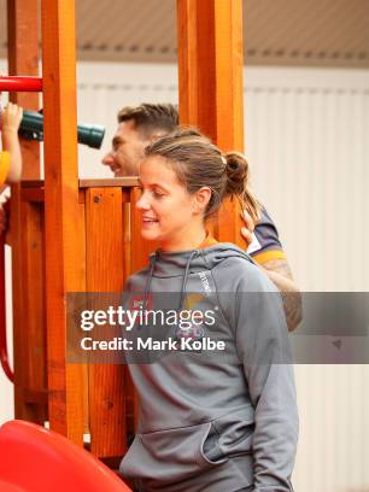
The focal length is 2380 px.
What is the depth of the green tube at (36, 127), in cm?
721.5
